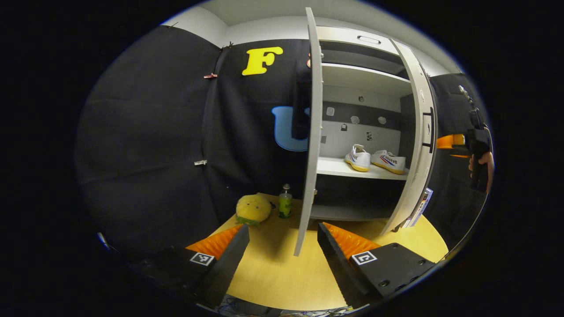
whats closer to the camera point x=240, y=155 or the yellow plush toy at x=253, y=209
the yellow plush toy at x=253, y=209
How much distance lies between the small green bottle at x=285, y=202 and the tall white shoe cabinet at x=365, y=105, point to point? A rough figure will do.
roughly 707 mm
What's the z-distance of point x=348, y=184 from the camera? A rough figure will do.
roughly 697 mm
